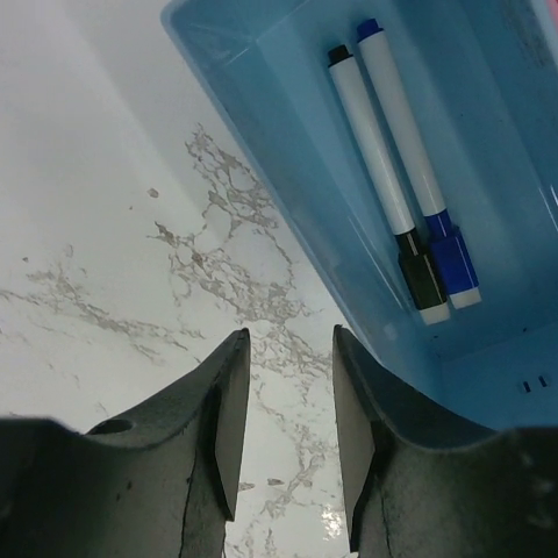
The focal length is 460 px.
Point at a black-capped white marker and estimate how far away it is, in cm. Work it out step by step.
Location: (376, 163)
Edges: (333, 49), (439, 320)
Apparent size = sqrt((439 - 333)^2 + (320 - 49)^2) = 291 px
True size ≈ 11.5 cm
Depth = focal length * true size / apparent size = 460 * 11.5 / 291 = 18.2 cm
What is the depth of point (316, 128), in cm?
17.8
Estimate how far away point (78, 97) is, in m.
0.19
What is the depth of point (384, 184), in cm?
17.7
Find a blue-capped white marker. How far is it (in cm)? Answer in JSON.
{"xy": [410, 152], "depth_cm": 17.3}
